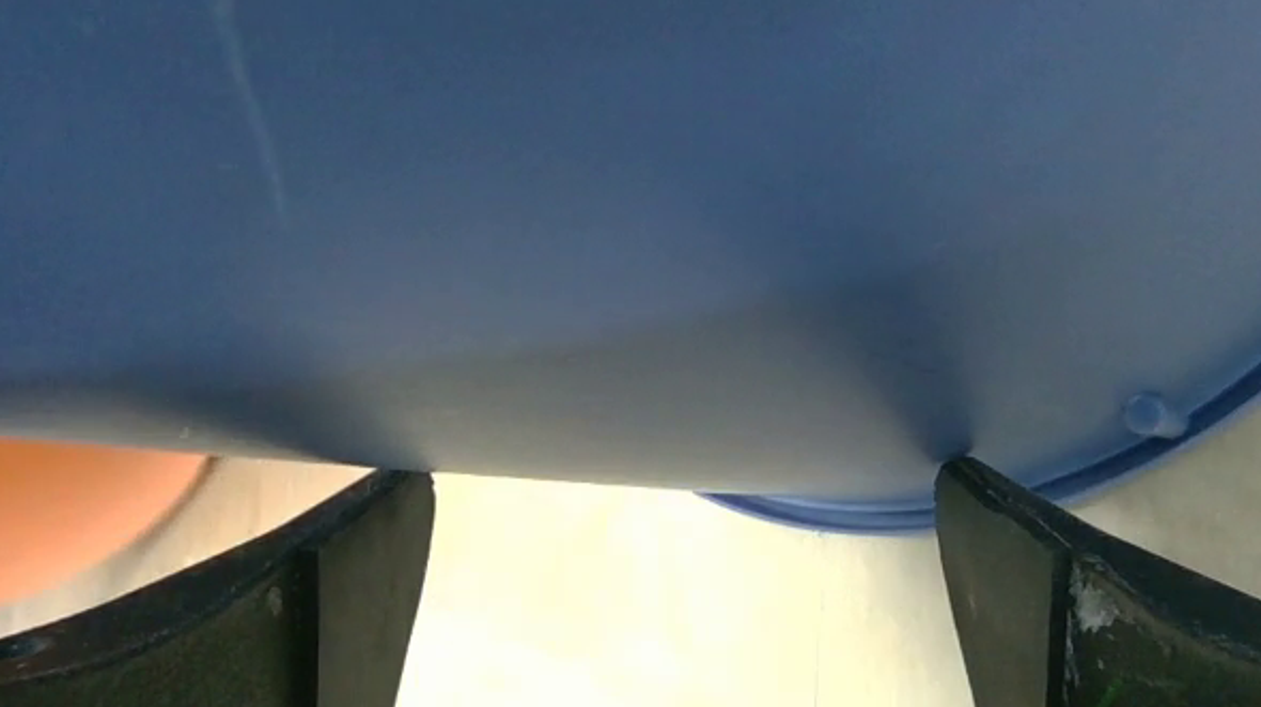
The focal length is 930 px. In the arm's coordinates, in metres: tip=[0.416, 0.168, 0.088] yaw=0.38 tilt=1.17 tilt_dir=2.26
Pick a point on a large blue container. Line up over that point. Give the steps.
Large blue container: pixel (766, 176)
Going straight down, the gripper lands at: (683, 477)
Error right in the picture ~ 0.048 m
Error up in the picture ~ 0.022 m
Picture right, in the arm's axes = (cos(yaw), sin(yaw)) = (cos(0.38), sin(0.38)) = (0.929, 0.371)
Picture up, in the arm's axes = (-sin(yaw), cos(yaw)) = (-0.371, 0.929)
Move = error right * picture right + error up * picture up = 0.048 * (0.929, 0.371) + 0.022 * (-0.371, 0.929) = (0.036, 0.038) m
New position = tip + move = (0.416, 0.168) + (0.036, 0.038) = (0.452, 0.206) m
Distance to move = sqrt(0.036**2 + 0.038**2) = 0.052 m
Lined up before moving (within 0.02 m)? 0.052 >= 0.02, so no
